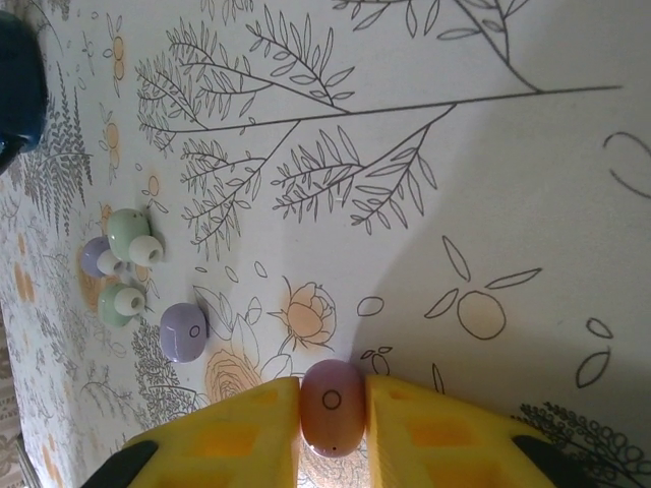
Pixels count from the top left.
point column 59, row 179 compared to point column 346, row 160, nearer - Point column 346, row 160.
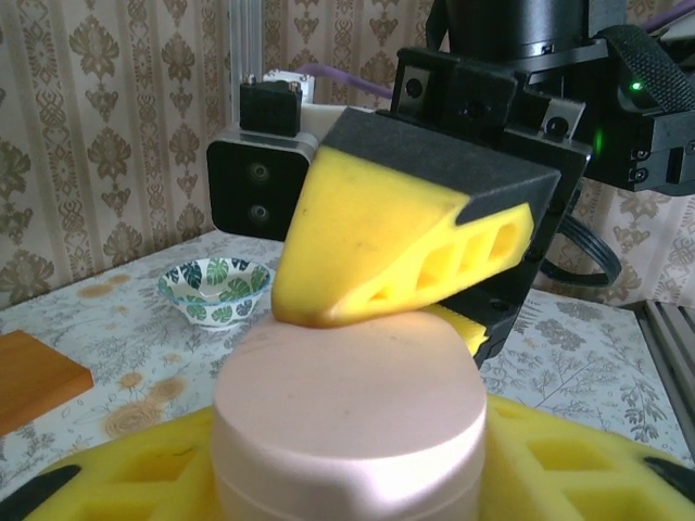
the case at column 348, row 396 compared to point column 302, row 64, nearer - The case at column 348, row 396.
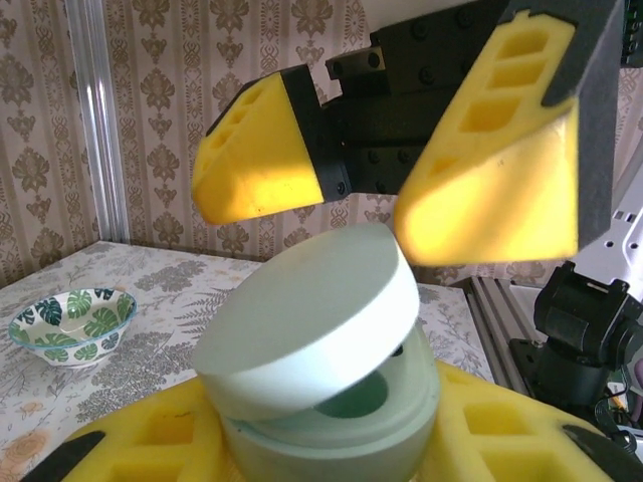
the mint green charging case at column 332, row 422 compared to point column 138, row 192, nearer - The mint green charging case at column 332, row 422.
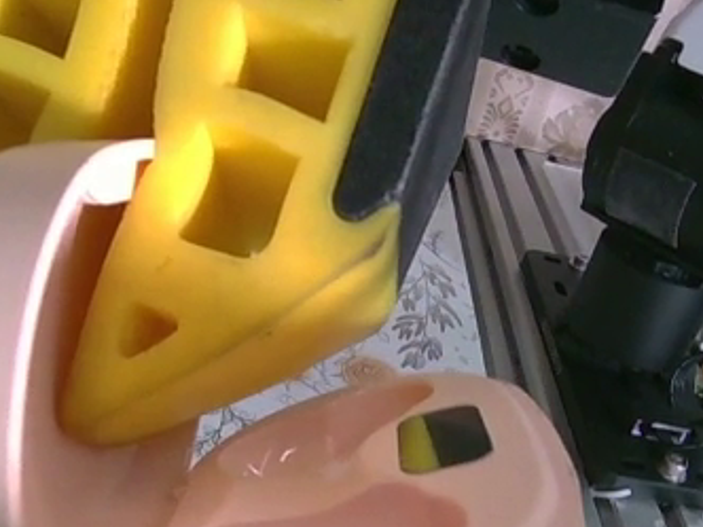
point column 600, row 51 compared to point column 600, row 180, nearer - Point column 600, row 51.
